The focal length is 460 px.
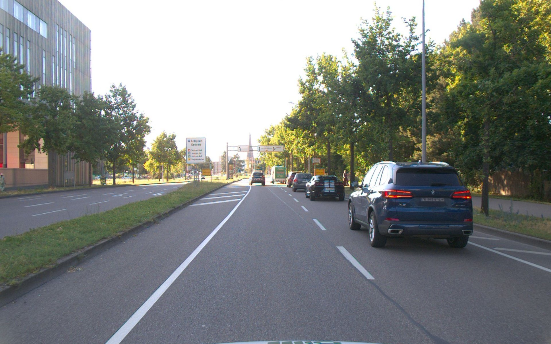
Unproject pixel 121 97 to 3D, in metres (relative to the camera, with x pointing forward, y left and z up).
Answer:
(62.39, 21.33, 9.15)

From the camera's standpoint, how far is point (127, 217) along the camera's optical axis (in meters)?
12.3

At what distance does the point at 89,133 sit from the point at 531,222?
49.3 metres

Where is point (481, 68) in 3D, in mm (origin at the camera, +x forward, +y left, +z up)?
(15100, -6585, 3116)

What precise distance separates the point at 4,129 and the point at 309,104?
83.6 feet

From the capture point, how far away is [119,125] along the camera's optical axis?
5363 cm

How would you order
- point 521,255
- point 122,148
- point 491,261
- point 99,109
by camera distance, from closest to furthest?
point 491,261
point 521,255
point 99,109
point 122,148

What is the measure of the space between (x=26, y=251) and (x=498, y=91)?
1239 cm

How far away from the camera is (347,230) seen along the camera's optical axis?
12395 millimetres

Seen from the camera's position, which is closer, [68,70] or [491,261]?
[491,261]

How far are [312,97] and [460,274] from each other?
3675cm

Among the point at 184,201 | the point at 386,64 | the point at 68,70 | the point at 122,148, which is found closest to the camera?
the point at 184,201

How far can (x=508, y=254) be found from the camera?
8.83 metres

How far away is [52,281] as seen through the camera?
20.8 feet

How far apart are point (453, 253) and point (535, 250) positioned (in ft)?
6.07

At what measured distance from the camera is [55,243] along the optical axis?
26.1 ft

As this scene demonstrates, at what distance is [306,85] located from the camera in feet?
147

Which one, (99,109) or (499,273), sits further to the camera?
(99,109)

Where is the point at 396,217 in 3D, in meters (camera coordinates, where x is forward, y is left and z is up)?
(8.46, -2.12, -0.85)

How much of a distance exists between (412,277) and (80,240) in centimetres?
588

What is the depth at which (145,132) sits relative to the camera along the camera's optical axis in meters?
65.3

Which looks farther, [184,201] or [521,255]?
[184,201]

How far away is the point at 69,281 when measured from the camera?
6386 millimetres
